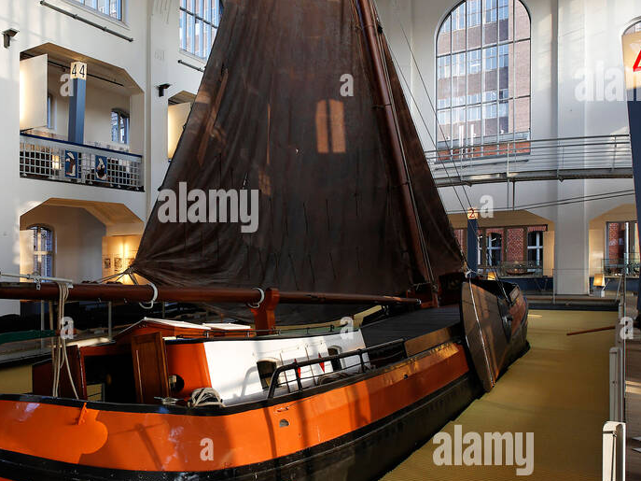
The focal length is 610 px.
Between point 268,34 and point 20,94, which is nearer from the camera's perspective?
point 268,34

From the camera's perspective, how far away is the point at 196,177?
4.32m

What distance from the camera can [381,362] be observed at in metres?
4.25

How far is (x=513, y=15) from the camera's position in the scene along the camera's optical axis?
19.8m

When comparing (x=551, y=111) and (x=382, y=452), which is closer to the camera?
(x=382, y=452)

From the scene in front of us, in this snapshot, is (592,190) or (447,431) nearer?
(447,431)

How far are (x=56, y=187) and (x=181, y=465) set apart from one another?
10599 millimetres

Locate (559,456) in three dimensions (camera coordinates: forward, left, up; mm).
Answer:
(4601, -1623, -1512)

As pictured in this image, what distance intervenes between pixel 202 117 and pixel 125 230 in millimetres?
10659

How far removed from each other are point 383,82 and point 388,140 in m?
0.53

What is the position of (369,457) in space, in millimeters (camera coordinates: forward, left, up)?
(3684, -267, -1284)

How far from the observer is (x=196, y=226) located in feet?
13.7

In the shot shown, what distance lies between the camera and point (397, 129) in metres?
5.72

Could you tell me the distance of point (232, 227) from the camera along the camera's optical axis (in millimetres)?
4484

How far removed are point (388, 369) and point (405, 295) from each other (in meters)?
1.85

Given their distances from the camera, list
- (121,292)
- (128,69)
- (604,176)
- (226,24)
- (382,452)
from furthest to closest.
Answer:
1. (604,176)
2. (128,69)
3. (226,24)
4. (382,452)
5. (121,292)

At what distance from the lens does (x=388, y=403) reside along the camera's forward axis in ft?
13.0

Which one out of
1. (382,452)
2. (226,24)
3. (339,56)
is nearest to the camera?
(382,452)

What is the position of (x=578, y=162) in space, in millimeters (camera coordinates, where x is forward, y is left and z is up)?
(18613, -6977, 2170)

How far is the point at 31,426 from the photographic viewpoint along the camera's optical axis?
2268mm

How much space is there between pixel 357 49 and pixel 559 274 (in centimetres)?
1440

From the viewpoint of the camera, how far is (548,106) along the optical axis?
19.2 m

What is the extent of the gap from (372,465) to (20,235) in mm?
9716
